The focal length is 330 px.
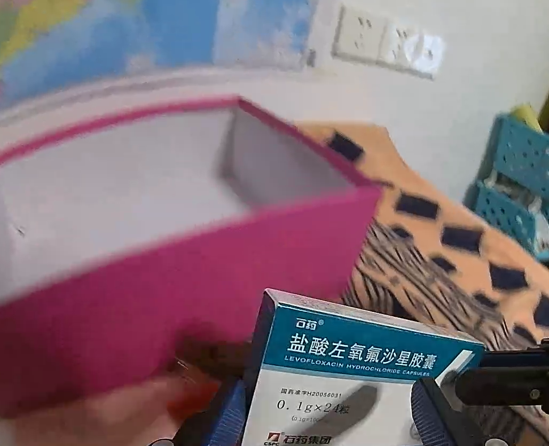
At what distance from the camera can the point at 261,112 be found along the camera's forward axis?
0.332 m

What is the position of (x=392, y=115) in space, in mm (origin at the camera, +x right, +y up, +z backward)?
(204, 205, -557)

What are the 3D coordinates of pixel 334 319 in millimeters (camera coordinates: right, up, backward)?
(21, -34, -112)

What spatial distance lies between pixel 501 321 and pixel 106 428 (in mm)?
324

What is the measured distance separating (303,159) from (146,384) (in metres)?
0.216

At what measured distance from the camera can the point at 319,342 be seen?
0.111m

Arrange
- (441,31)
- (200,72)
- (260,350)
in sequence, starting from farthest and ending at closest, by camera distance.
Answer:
(441,31) > (200,72) > (260,350)

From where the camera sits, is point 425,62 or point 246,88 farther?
point 425,62

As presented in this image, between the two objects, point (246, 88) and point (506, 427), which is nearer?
point (506, 427)

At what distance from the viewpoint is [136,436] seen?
14.0cm

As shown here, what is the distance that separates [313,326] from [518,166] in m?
0.877

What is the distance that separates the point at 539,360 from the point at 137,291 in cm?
21.9

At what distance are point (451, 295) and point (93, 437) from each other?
1.037ft

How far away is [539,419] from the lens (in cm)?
15.8

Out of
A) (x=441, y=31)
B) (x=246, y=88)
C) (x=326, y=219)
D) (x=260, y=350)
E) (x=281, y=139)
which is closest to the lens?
(x=260, y=350)

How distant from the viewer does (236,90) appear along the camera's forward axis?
1.351ft

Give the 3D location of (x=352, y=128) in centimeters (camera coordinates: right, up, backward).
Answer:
(11.9, 15.6, -50.8)

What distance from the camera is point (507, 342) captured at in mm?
228

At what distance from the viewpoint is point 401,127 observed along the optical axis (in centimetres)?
58.3

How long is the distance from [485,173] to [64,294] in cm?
100.5

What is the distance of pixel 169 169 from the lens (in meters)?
0.376

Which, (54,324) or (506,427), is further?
(506,427)

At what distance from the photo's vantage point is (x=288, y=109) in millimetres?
465
